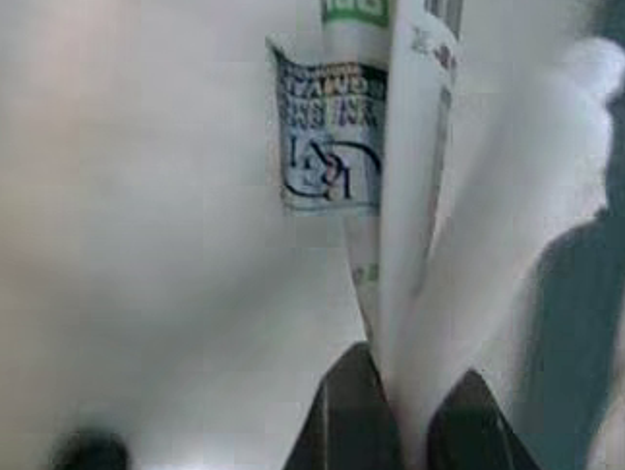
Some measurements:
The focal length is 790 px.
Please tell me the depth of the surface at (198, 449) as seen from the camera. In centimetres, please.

66

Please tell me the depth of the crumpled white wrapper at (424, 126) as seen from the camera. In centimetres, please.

9

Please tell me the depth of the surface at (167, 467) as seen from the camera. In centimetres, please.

65

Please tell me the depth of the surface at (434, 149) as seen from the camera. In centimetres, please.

9

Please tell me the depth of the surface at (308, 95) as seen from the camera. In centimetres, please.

11

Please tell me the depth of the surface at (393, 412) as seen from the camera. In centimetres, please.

8

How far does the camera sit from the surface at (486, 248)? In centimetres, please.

8

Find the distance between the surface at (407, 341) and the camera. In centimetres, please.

8

